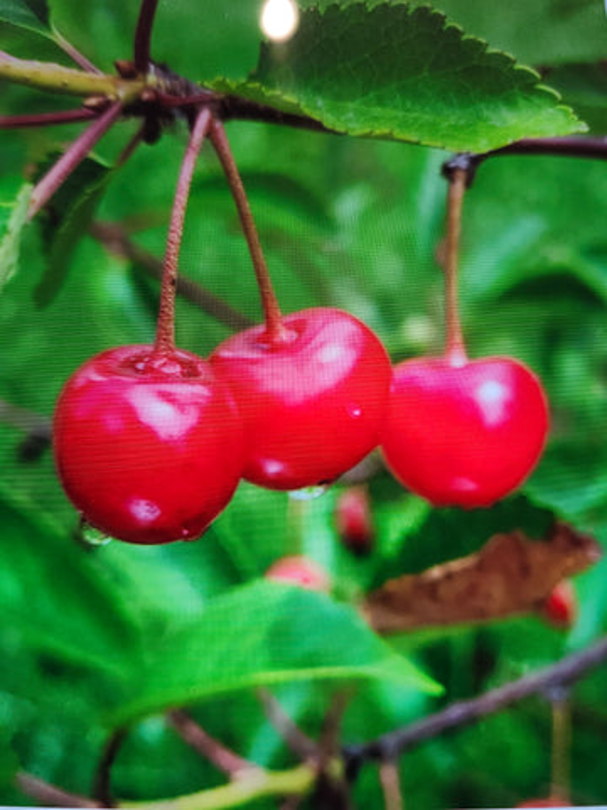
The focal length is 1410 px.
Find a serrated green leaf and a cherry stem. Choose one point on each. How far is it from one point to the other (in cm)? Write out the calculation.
Serrated green leaf: at (265, 650), depth ≈ 17.1 cm
Cherry stem: at (177, 235), depth ≈ 15.2 cm
Difference across the image ≈ 4.9 cm
Depth difference = 17.1 − 15.2 = 1.9 cm
Total distance = √(difference across the image² + depth difference²) = √(4.9² + 1.9²) = 5.3 cm
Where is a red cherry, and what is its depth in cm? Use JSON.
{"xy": [147, 444], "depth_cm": 14.4}
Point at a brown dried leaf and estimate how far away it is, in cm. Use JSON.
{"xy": [483, 581], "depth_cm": 20.6}
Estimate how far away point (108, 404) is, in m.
0.143
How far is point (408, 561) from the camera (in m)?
0.202
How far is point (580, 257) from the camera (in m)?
0.229
